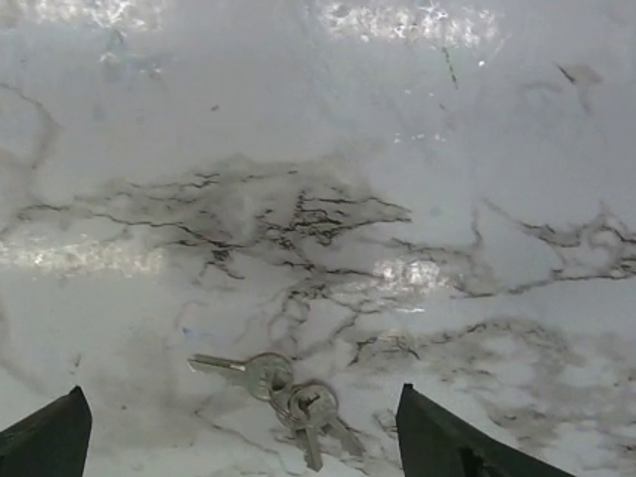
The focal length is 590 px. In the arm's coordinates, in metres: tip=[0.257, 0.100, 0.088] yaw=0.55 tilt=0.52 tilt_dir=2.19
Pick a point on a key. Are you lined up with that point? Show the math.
Key: pixel (266, 375)
Where the gripper would land: (256, 310)
Error right in the picture: about 0.004 m
Error up in the picture: about -0.027 m
Picture right, in the arm's axes = (cos(yaw), sin(yaw)) = (cos(0.55), sin(0.55)) = (0.853, 0.523)
Picture up, in the arm's axes = (-sin(yaw), cos(yaw)) = (-0.523, 0.853)
Move = error right * picture right + error up * picture up = 0.004 * (0.853, 0.523) + (-0.027) * (-0.523, 0.853) = (0.018, -0.021) m
New position = tip + move = (0.257, 0.100) + (0.018, -0.021) = (0.275, 0.079) m
Distance to move = sqrt(0.018^2 + (-0.021)^2) = 0.028 m
Lined up (within 0.02 m)? 0.028 >= 0.02, so no
